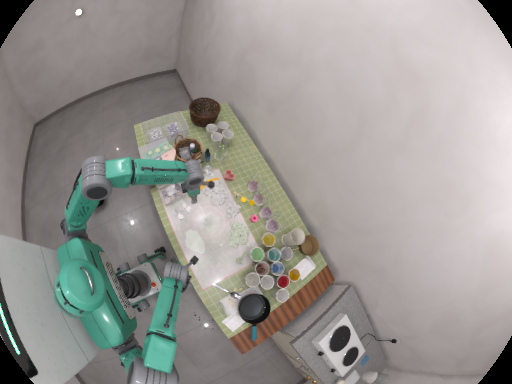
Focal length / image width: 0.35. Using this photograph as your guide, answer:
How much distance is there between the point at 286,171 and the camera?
120.1 centimetres

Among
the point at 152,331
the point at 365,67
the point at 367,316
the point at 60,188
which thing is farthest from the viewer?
the point at 60,188

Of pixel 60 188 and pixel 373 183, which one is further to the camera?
pixel 60 188

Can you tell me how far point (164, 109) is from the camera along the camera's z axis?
82.46 inches

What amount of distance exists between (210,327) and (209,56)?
2696mm

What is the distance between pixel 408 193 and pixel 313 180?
562 millimetres

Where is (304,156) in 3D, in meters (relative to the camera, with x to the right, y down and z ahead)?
(0.288, -0.211, 1.011)

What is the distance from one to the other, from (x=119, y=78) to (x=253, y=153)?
9.222 feet

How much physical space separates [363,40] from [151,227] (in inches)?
80.87

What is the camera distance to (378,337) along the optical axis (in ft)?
2.800

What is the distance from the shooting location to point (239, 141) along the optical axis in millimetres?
1304

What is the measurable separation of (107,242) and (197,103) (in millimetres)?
1568

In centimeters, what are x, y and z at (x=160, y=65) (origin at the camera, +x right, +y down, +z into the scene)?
(-164.0, -217.3, 217.9)

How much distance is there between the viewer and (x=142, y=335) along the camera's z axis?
1.028 meters

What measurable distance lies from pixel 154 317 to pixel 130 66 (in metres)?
3.312

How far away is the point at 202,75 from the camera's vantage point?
5.571 feet

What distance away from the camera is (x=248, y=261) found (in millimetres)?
975

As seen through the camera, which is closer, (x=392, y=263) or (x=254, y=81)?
(x=392, y=263)

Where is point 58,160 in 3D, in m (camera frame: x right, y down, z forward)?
(-2.628, -0.419, 1.255)

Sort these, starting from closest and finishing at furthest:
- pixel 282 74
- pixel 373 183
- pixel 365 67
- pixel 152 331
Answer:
pixel 152 331
pixel 365 67
pixel 373 183
pixel 282 74

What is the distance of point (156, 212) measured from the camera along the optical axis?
5.179ft

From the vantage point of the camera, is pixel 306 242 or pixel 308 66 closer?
pixel 308 66

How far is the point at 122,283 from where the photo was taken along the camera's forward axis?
636 millimetres
